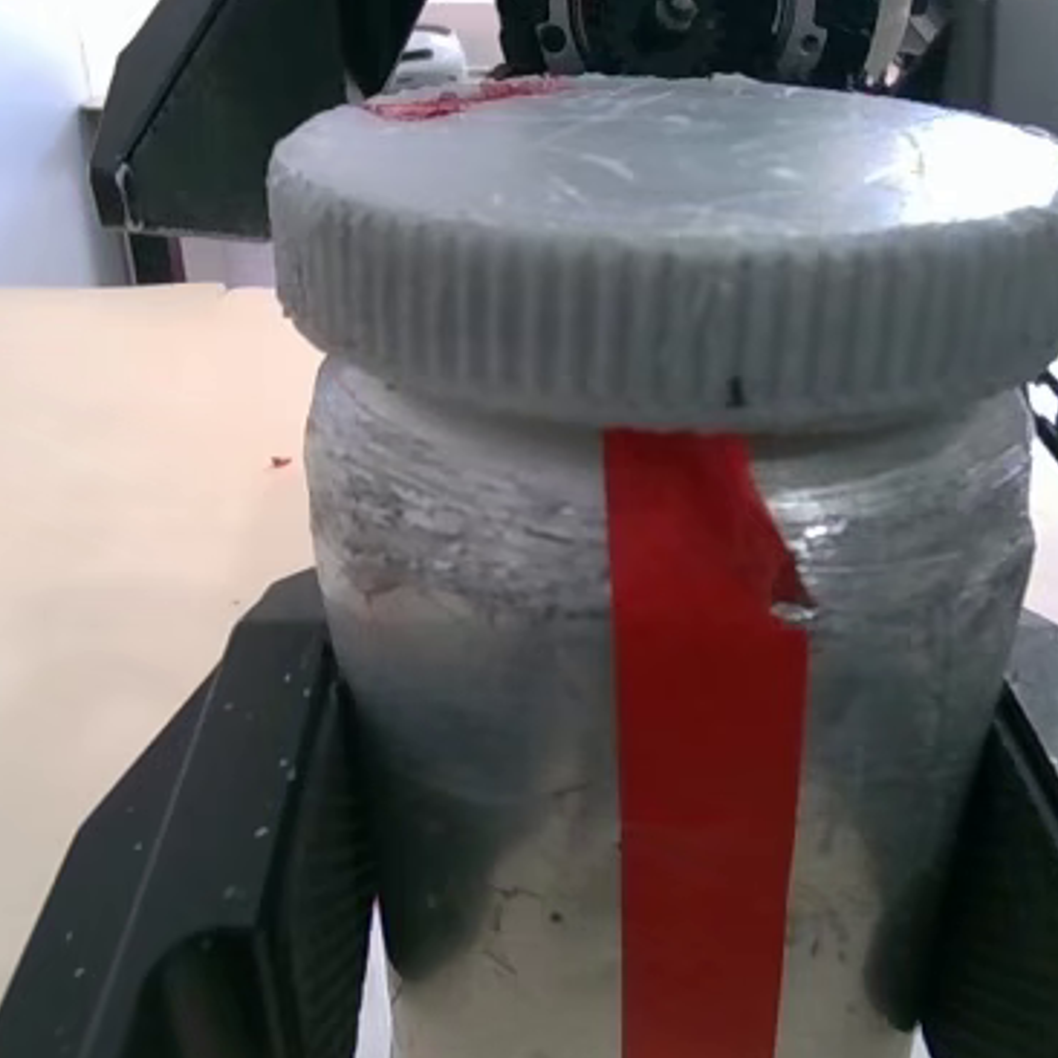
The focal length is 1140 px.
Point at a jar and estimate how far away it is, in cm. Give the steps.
Location: (660, 1013)
Endpoints: (333, 643), (1010, 643)
Span in pixels = 1010 - 333 = 677 px
Physical span ≈ 4.0 cm
Distance from the camera = focal length * physical span / span in pixels = 1140 * 4.0 / 677 = 6.7 cm
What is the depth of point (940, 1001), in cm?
7.6
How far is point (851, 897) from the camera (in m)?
0.067
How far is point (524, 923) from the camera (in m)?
0.069
